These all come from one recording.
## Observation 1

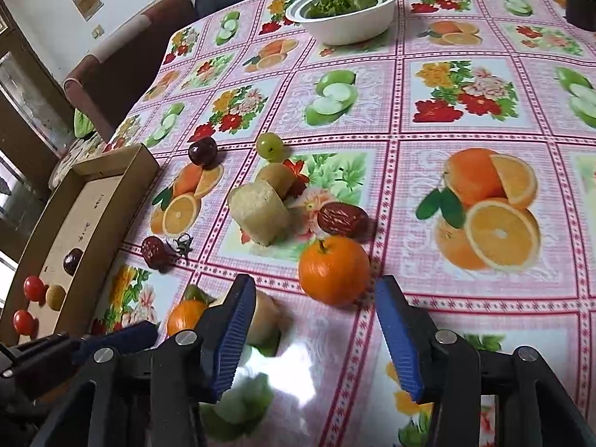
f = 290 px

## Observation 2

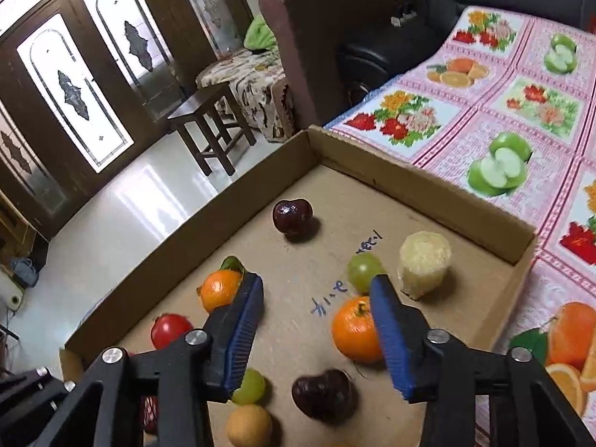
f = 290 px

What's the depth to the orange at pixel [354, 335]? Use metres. About 0.134 m.
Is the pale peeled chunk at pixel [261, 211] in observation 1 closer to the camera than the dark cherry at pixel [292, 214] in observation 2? Yes.
